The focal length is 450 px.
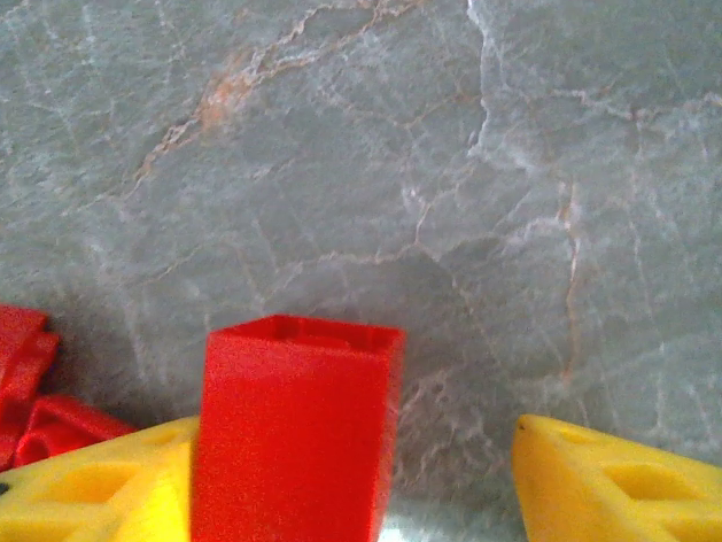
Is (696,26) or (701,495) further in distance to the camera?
(696,26)

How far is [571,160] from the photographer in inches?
3.74

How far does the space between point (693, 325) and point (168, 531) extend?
0.106 meters

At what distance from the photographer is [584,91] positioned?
9.4 cm

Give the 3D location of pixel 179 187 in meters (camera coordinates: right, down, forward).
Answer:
(-0.045, -0.021, 0.112)

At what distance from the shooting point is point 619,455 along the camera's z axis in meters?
0.072

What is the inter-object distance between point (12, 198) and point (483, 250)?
124mm

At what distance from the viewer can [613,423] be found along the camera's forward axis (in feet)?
0.308

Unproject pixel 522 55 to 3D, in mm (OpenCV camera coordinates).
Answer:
(35, -47, 96)

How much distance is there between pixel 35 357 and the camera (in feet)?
0.333

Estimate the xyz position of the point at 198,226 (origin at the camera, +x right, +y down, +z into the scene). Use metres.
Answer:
(-0.040, -0.011, 0.111)

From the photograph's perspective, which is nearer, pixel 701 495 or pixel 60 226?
pixel 701 495

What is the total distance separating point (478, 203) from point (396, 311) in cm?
3.0

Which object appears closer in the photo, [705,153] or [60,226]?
[705,153]

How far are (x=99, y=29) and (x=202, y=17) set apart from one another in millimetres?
29

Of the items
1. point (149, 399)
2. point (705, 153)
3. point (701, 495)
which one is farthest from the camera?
point (149, 399)

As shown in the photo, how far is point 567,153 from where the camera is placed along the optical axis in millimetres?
95

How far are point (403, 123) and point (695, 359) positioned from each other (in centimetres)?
7.9

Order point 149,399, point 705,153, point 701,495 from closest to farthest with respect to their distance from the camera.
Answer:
point 701,495 → point 705,153 → point 149,399

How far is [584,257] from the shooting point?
0.310 ft

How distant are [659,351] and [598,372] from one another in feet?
0.042

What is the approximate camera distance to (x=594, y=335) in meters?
0.094

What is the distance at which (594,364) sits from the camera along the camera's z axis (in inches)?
3.72
